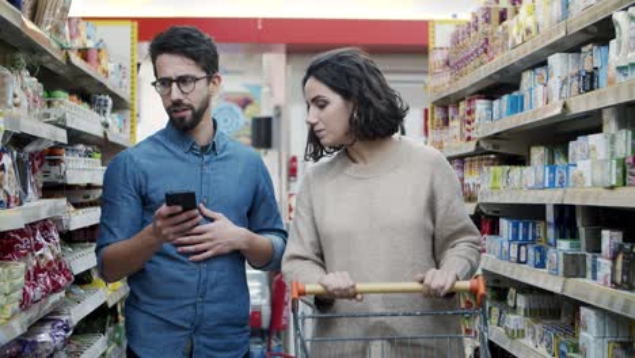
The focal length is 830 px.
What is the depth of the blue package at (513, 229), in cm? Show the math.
Edges: (512, 219), (512, 240)
Actual size ≈ 9.6 cm
Size in the image = 240 − 219 = 21 px
Distance = focal length × actual size ÷ size in the image = 830 × 9.6 ÷ 21 = 379.4 cm
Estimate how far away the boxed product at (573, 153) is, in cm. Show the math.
Edges: (573, 140), (572, 163)
Actual size ≈ 8.6 cm
Size in the image = √((573 − 572)² + (163 − 140)²) = 23 px
Distance = focal length × actual size ÷ size in the image = 830 × 8.6 ÷ 23 = 310.3 cm
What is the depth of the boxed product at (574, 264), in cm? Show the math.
Edges: (560, 264), (586, 264)
Actual size ≈ 10.0 cm
Size in the image = 586 − 560 = 26 px
Distance = focal length × actual size ÷ size in the image = 830 × 10.0 ÷ 26 = 319.2 cm
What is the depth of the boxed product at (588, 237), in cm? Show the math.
Edges: (590, 226), (590, 252)
Actual size ≈ 10.1 cm
Size in the image = 252 − 226 = 26 px
Distance = focal length × actual size ÷ size in the image = 830 × 10.1 ÷ 26 = 322.4 cm
